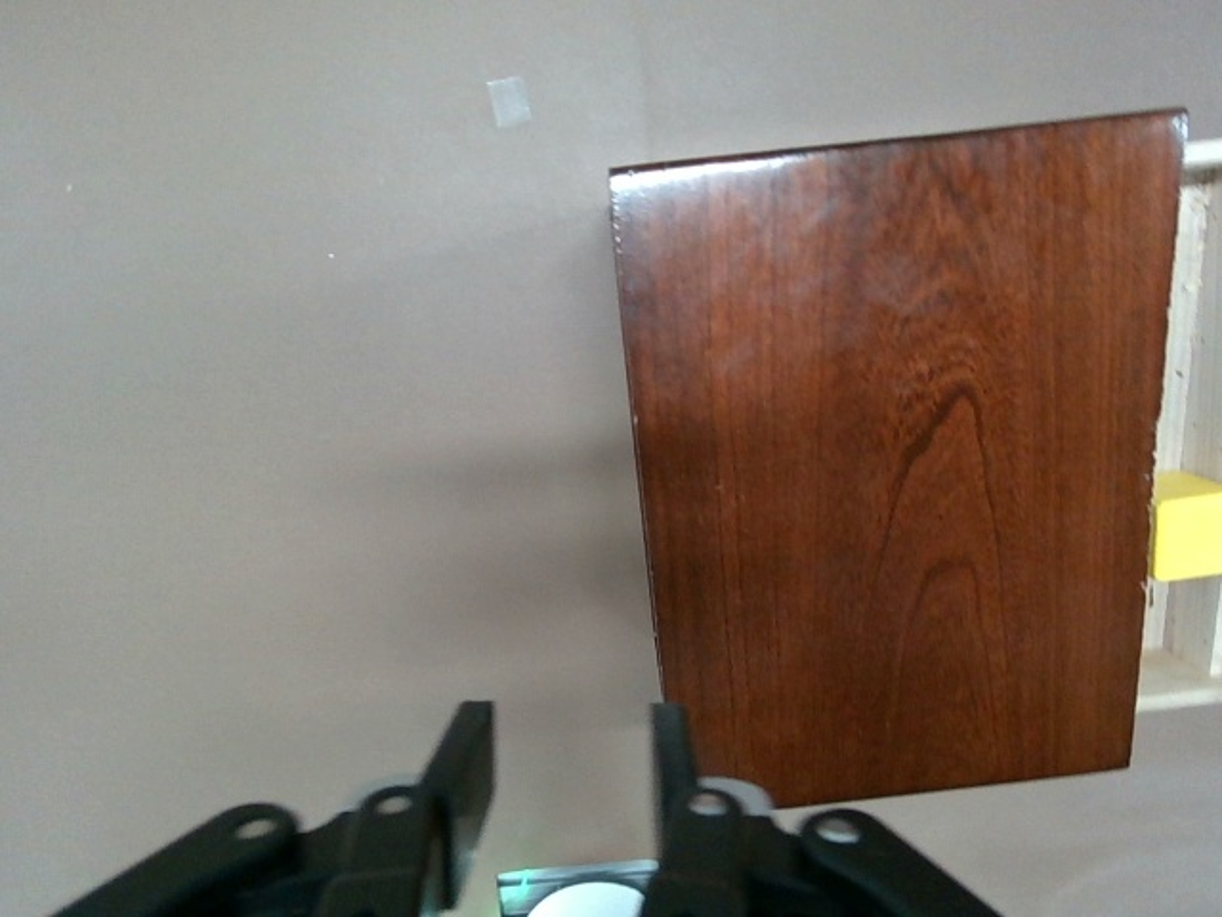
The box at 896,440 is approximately 25.4 centimetres in width.
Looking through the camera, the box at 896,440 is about 35.7 centimetres away.
